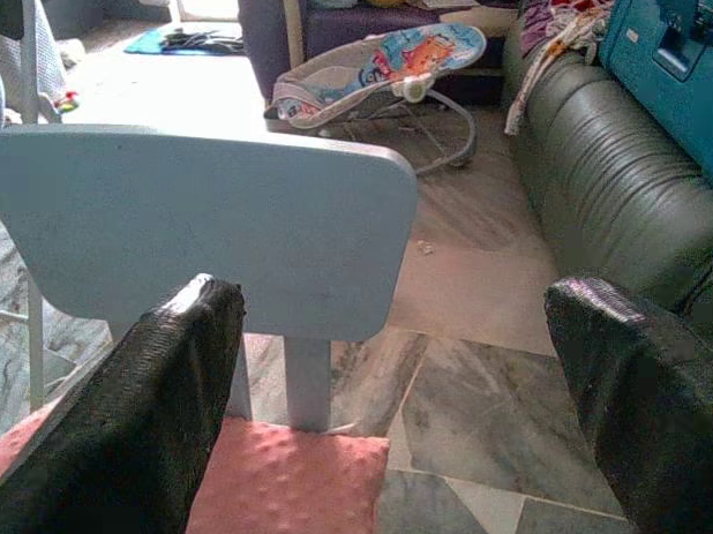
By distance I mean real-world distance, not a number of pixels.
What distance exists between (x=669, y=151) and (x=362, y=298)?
643 millimetres

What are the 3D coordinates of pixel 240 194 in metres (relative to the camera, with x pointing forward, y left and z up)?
(0.367, 0.091, 0.057)

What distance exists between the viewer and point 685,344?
68 mm

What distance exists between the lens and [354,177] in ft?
1.142

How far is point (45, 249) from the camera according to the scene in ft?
1.372

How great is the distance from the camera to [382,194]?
353 mm

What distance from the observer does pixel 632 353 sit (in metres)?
0.072

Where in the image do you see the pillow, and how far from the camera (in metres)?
[282,487], 0.436 metres

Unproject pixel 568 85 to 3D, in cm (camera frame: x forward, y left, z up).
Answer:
(103.1, -47.3, 40.5)

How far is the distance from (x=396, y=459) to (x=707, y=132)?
2.366ft

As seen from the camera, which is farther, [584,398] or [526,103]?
[526,103]

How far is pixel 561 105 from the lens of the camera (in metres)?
1.024

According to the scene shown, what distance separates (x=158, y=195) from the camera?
376mm

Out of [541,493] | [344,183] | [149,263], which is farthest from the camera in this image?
[541,493]

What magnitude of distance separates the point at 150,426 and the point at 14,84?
3.131 ft

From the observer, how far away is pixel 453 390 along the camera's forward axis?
933mm

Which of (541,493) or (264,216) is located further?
(541,493)

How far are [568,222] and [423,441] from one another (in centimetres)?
53.0
